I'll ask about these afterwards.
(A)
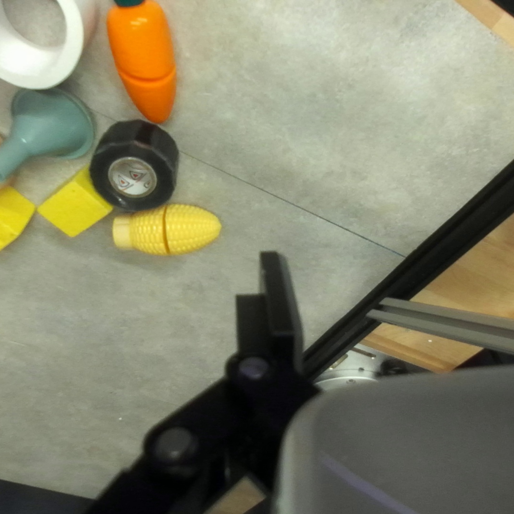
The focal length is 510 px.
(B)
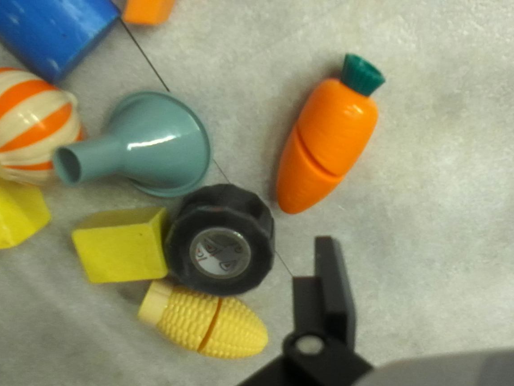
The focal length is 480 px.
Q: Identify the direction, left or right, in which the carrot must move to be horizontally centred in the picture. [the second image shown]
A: Left.
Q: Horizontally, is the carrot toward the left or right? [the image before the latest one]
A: Left.
